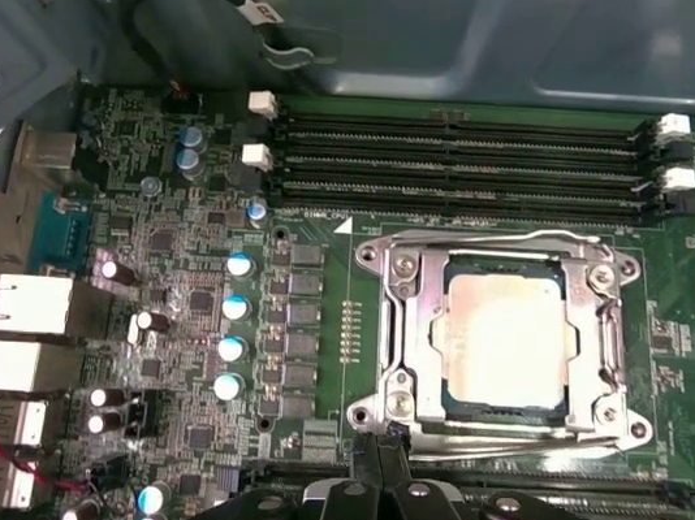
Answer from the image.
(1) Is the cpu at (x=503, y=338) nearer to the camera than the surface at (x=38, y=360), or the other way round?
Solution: the surface at (x=38, y=360)
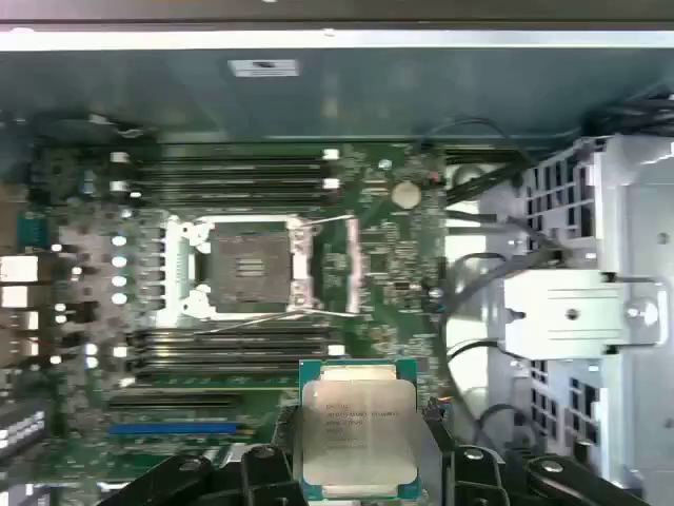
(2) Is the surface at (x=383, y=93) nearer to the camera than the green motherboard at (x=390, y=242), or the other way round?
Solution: the surface at (x=383, y=93)
